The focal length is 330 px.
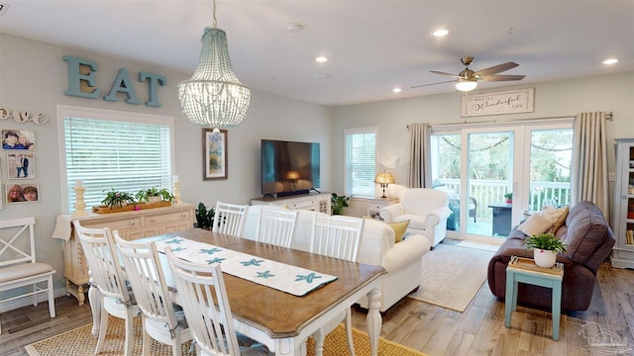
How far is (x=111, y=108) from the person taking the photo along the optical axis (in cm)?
398

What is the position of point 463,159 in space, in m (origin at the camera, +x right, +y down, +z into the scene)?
(2.69, -0.34, 6.07)

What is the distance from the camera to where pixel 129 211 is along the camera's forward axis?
3.72 m

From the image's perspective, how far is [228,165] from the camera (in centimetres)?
545

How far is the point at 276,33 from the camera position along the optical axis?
3.17m

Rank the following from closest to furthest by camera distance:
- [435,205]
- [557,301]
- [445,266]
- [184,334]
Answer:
[184,334], [557,301], [445,266], [435,205]

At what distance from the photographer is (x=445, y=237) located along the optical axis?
248 inches

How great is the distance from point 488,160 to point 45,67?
645 centimetres

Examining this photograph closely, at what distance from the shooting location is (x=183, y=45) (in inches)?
140

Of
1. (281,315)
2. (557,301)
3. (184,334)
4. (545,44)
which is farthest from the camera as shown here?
(545,44)

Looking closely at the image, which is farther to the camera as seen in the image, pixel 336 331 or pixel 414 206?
pixel 414 206

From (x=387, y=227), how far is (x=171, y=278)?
185 cm

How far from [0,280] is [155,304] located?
6.50 ft

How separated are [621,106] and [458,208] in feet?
9.13

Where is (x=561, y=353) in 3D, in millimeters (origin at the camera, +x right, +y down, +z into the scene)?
(1916, 1380, 2588)

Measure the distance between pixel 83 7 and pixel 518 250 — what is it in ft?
14.6

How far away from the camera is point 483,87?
5.65 metres

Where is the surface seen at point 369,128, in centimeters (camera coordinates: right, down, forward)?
(113, -109, 718)

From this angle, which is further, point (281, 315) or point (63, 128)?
point (63, 128)

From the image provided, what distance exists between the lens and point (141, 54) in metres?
3.85

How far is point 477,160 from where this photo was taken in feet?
19.6

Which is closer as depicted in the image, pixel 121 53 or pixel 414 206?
pixel 121 53

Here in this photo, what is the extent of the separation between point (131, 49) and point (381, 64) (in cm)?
297
